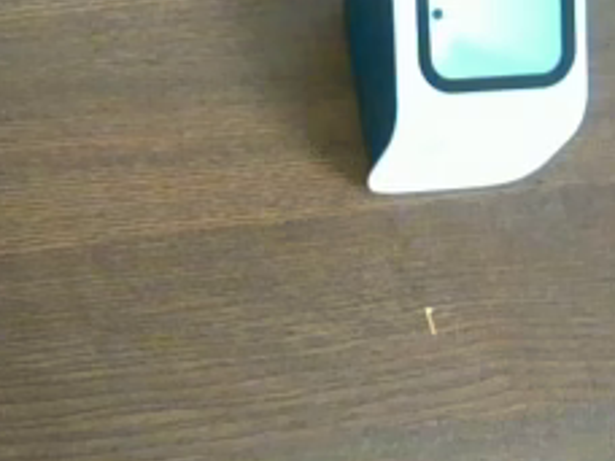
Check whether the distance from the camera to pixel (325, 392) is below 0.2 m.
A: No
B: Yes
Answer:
A
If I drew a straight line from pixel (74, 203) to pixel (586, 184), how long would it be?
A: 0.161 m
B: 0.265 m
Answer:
B
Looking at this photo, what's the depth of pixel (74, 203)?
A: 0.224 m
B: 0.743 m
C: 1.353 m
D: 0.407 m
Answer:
D
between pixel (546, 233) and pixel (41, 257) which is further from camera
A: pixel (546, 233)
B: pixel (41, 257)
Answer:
A
